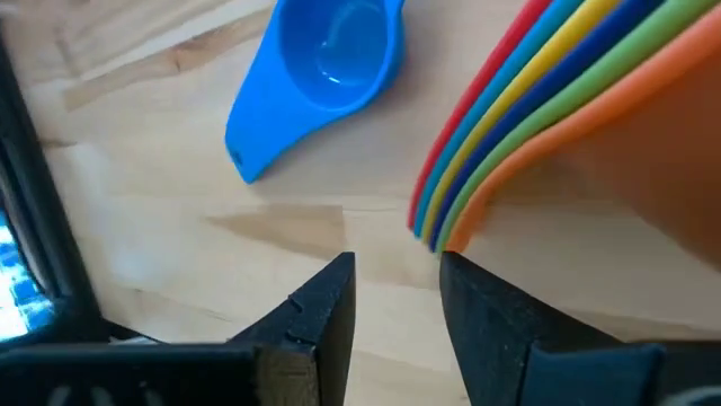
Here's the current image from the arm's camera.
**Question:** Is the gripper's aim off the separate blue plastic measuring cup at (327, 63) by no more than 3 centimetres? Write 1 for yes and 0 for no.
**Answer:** 0

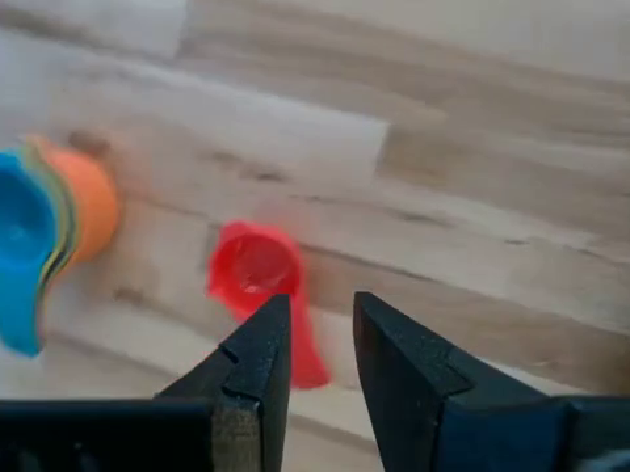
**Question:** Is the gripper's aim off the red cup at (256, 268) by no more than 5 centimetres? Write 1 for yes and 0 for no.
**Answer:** 0

